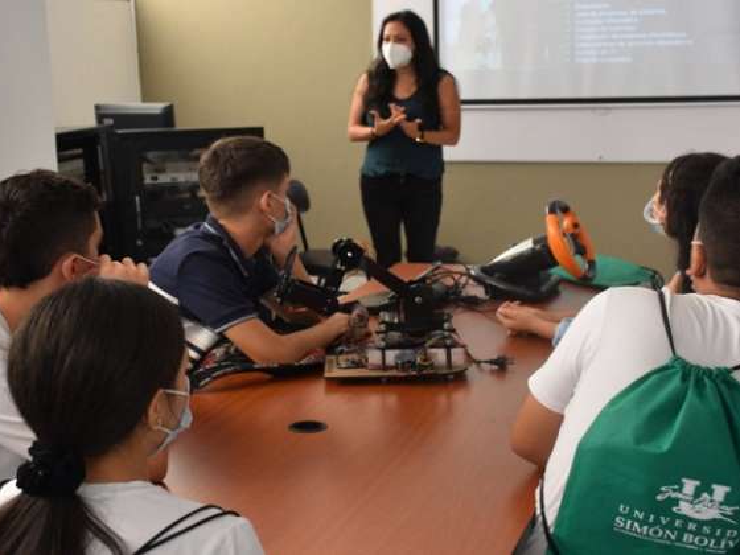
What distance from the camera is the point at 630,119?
5.18 meters

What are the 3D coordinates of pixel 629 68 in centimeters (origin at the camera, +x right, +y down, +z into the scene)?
(134, -108, 517)

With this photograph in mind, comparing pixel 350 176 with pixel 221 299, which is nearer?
pixel 221 299

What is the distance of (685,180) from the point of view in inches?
83.4

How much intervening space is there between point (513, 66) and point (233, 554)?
15.3 feet

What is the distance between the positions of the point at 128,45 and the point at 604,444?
5388 mm

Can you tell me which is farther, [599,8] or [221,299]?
[599,8]

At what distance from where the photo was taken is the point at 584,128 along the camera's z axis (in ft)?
17.3

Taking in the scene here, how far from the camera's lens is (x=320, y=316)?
8.05 ft

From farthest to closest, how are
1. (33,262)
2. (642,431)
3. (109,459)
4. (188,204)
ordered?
(188,204) → (33,262) → (642,431) → (109,459)

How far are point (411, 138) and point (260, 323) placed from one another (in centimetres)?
241

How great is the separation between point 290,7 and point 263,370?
409cm

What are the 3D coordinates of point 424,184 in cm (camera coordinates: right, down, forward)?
(25, -42, 460)

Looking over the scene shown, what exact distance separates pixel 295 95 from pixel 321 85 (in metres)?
0.18

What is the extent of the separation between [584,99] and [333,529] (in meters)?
4.20

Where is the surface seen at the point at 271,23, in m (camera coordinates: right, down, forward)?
(-0.58, -1.49, 5.94)

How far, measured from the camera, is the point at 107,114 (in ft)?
13.8

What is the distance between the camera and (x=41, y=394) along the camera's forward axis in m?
1.02

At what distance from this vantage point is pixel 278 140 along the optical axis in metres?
6.06

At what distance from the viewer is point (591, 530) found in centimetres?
136

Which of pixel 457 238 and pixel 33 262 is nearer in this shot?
pixel 33 262

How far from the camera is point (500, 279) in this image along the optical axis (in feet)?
9.27

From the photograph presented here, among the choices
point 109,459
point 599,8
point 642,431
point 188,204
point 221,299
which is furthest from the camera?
point 599,8
